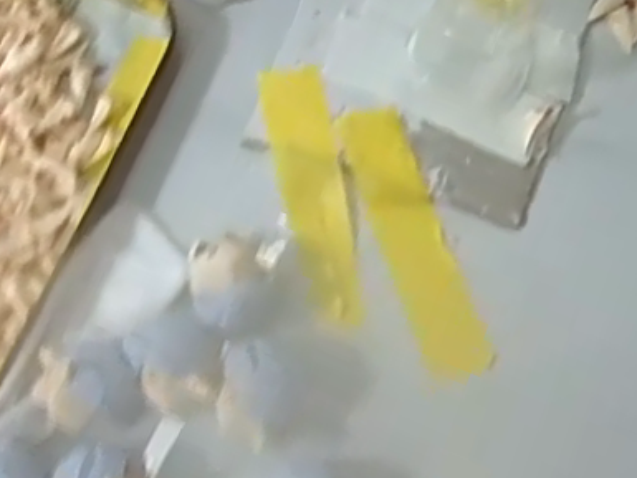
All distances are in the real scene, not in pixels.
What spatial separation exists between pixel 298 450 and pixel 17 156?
4.74 inches

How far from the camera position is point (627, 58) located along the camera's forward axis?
11.89 inches

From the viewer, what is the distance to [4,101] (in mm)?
289

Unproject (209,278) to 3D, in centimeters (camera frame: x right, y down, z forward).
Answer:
(-3.0, 1.1, 26.7)

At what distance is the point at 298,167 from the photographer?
0.288 m

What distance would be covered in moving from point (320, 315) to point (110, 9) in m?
0.121

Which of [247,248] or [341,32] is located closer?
[247,248]

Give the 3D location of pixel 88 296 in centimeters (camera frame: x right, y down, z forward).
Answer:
(-6.8, 1.7, 28.3)

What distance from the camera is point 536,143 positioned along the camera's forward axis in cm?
29.3

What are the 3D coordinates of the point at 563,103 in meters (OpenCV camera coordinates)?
(0.076, -0.042, 0.294)

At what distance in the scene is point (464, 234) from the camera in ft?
0.932

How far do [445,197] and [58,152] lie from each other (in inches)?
4.63

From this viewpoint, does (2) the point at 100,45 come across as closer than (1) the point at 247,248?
No

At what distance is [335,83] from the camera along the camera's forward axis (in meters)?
0.297

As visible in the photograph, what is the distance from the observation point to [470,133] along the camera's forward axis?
0.292 m

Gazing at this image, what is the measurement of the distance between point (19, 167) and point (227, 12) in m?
0.083

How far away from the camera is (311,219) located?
0.940 ft

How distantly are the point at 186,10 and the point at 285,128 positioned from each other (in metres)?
0.052

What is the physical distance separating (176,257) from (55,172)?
4.4cm

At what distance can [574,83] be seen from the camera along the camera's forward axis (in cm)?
29.7
